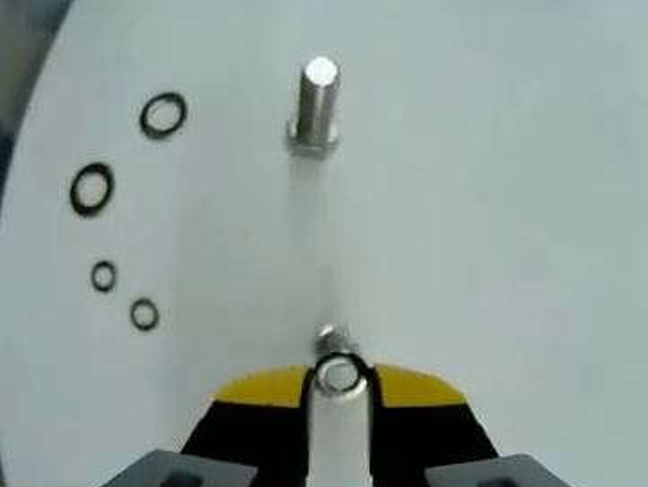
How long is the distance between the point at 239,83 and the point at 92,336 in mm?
183

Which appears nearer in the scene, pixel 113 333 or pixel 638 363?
pixel 113 333

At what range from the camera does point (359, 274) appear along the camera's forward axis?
0.209 m

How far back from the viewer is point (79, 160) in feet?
0.681

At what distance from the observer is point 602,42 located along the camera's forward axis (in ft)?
0.906

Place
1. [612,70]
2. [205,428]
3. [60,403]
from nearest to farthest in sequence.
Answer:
[205,428] → [60,403] → [612,70]

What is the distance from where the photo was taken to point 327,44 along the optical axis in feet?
0.785

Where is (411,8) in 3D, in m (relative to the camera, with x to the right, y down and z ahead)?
(0.070, -0.184, 0.254)

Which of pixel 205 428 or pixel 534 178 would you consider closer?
pixel 205 428

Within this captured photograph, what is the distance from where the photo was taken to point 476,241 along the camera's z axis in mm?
219

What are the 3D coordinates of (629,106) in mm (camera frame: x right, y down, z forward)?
(293, -121, 260)

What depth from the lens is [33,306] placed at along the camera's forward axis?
18.7 centimetres

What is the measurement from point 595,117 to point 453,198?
171 mm

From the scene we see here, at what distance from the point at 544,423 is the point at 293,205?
214mm

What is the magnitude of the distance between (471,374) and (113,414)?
208 mm

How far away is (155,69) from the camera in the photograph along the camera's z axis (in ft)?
0.738

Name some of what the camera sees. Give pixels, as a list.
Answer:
- small washer (341, 376)

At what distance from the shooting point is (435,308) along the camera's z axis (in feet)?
0.686
